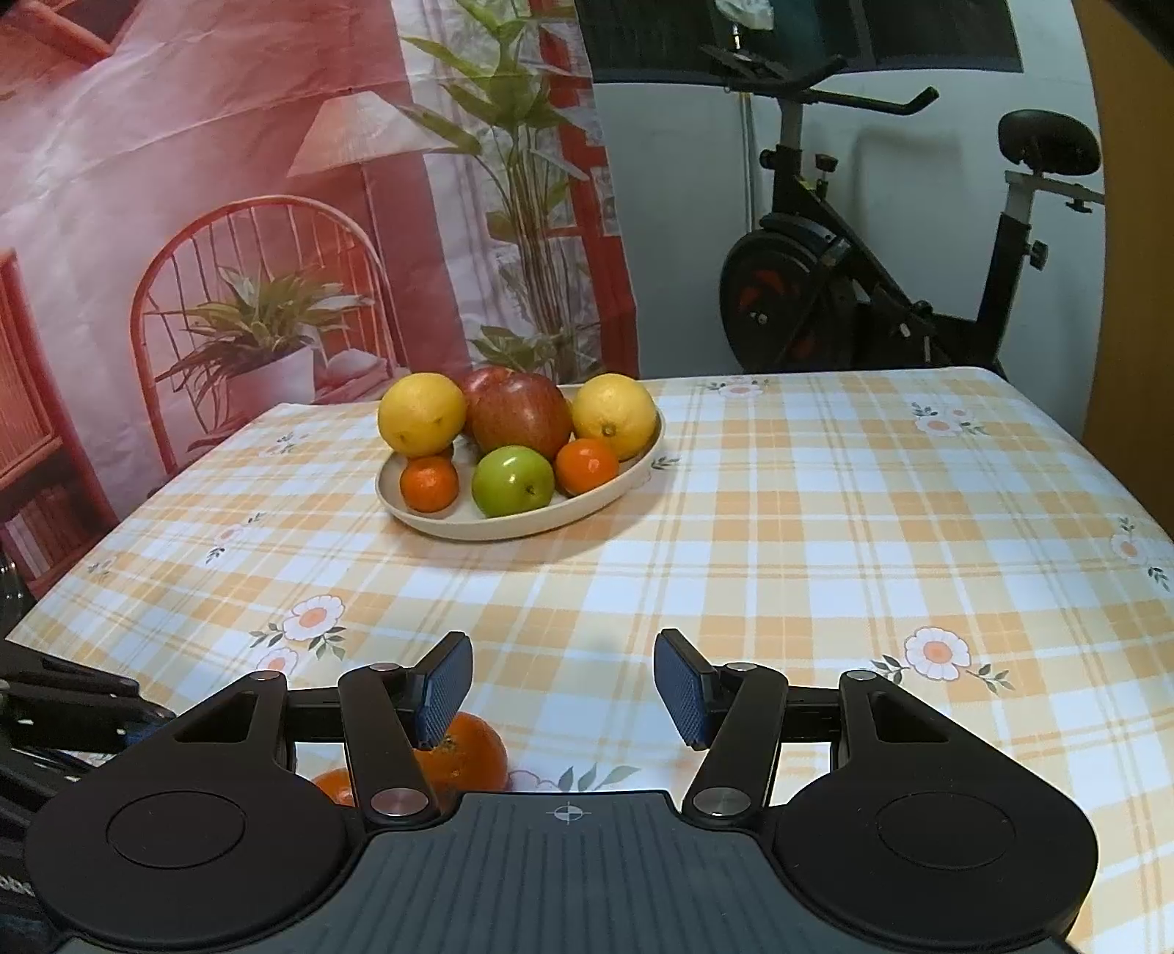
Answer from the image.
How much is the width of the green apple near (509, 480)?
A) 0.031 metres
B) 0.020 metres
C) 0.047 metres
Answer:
C)
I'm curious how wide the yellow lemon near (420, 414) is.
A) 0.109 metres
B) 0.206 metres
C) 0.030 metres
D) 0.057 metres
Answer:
D)
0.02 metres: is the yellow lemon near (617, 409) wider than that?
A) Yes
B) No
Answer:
A)
